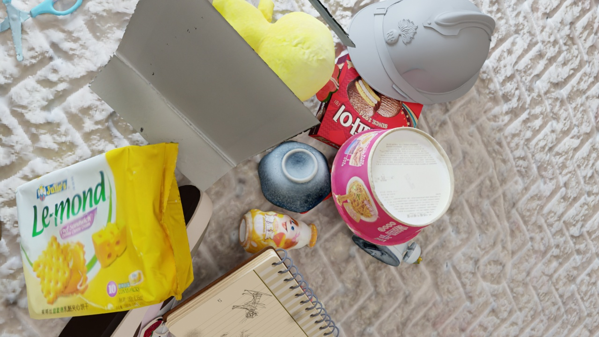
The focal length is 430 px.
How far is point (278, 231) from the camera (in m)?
0.59
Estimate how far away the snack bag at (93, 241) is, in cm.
46.8
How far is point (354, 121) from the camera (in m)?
0.66
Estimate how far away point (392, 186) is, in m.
0.57
